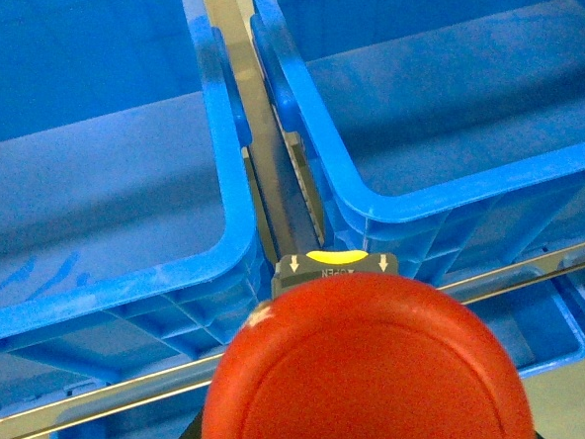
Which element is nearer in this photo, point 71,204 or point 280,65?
point 280,65

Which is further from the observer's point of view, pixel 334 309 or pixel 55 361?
pixel 55 361

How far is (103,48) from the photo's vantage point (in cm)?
40.5

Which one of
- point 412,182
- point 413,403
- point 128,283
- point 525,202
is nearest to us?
point 413,403

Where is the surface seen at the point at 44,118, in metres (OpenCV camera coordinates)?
(-0.281, -0.115, 0.457)

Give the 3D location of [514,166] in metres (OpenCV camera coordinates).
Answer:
(0.109, -0.026, 0.194)

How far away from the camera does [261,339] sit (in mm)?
65

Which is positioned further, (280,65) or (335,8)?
(335,8)

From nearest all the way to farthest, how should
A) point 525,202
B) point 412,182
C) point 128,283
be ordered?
point 128,283, point 525,202, point 412,182

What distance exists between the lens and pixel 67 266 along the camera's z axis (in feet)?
1.259

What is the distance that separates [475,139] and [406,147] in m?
0.073

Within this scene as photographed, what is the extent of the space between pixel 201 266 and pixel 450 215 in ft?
0.429

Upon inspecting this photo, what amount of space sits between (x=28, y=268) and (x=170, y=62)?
25.6 centimetres

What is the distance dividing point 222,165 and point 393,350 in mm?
169

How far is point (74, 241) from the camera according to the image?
1.304 feet

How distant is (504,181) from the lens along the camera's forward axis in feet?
0.625

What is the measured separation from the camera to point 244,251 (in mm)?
188

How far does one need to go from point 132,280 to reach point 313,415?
0.141 m

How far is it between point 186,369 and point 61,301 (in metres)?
0.148

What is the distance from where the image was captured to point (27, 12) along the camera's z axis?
36.2 cm

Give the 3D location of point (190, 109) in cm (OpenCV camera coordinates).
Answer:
(-11.9, -12.8, 46.6)

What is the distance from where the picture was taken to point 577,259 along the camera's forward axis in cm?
34.0

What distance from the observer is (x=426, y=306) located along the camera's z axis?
0.068 meters
